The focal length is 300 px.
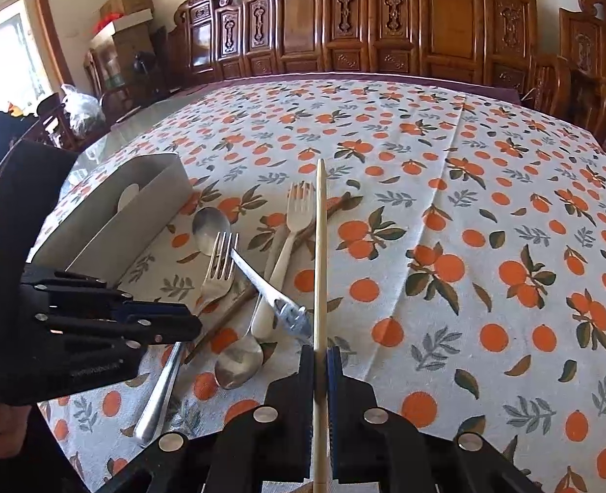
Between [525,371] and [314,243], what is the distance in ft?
0.618

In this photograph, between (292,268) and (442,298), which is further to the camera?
(292,268)

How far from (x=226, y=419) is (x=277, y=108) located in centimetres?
53.7

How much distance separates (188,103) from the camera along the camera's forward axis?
0.789 m

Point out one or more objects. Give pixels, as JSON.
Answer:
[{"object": "chopstick", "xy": [319, 264]}]

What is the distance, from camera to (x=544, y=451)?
3.93 inches

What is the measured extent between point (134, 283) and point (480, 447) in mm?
295

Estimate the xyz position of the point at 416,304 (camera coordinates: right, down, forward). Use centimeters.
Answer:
(7.7, 3.8, 19.2)

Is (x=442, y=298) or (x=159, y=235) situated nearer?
(x=442, y=298)

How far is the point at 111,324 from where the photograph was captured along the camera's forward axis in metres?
0.132

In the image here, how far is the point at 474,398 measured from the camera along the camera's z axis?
0.452ft

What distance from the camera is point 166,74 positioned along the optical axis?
1.752 m

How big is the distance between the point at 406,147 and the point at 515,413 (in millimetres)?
318

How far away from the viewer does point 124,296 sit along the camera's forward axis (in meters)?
0.174

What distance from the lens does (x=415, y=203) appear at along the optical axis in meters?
0.271

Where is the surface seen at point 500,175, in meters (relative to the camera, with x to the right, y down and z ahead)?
(0.224, -0.090, 0.289)

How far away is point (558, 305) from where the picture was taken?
0.539ft

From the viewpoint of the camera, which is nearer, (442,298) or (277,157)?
(442,298)
